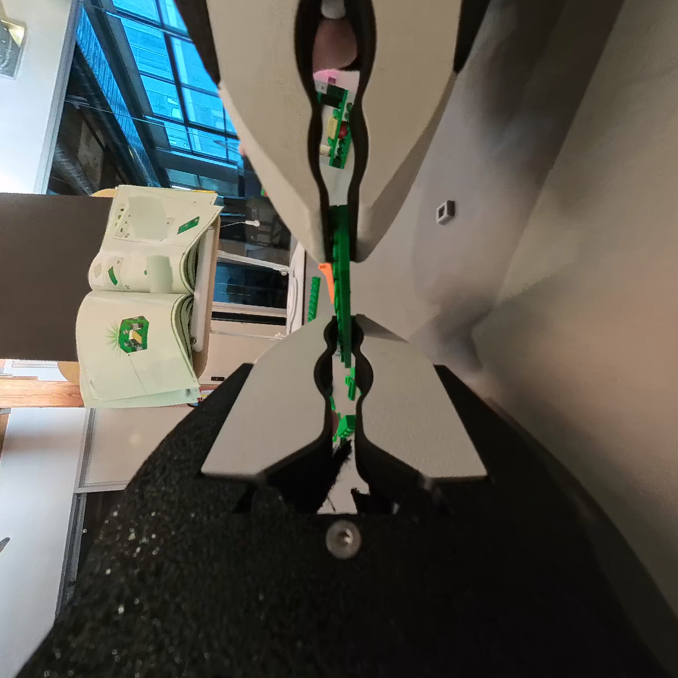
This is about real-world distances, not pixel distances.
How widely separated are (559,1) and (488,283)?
0.088 m

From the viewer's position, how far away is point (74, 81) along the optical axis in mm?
3242

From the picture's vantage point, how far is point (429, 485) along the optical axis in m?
0.062

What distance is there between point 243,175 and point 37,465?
175.97 inches

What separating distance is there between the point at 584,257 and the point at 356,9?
0.091 metres

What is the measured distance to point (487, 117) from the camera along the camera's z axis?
11.6 centimetres

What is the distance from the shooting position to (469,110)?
127 mm

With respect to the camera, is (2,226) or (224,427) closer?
(224,427)

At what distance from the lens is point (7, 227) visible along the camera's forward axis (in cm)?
49.4

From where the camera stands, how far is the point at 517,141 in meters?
0.102

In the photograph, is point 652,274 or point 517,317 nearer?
point 652,274

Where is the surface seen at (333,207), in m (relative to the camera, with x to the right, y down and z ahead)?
(-0.002, -0.045, 0.099)

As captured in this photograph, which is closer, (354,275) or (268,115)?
(268,115)

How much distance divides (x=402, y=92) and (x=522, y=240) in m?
0.059

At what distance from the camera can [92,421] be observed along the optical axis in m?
3.212

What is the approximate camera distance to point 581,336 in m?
0.078

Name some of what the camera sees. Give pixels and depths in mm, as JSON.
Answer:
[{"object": "thin green Lego plate", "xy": [342, 287], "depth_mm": 96}, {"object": "open instruction booklet", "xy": [137, 295], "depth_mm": 458}]

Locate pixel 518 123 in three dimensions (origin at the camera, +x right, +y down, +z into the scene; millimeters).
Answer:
(64, -76, 102)
